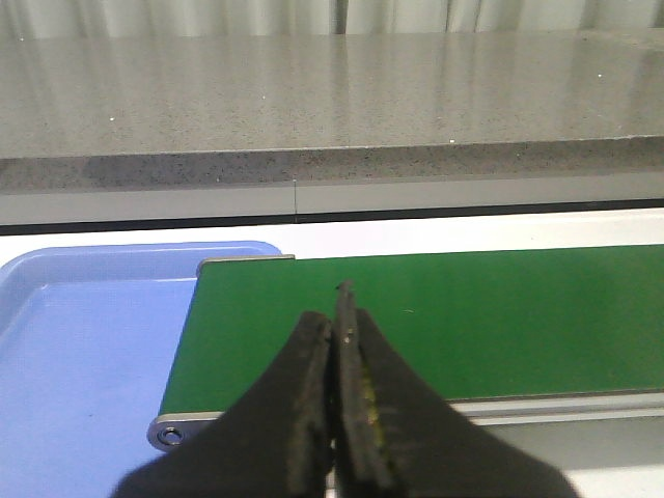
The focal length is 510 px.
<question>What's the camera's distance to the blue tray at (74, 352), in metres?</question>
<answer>0.409 m</answer>
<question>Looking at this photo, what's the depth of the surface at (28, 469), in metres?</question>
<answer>0.324 m</answer>
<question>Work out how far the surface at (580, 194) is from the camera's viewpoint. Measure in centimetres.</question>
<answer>59.2 cm</answer>
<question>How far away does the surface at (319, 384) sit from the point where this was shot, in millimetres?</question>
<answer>81 mm</answer>
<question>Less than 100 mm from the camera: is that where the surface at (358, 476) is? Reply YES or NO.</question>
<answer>YES</answer>
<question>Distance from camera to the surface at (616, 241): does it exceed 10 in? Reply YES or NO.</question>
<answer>YES</answer>
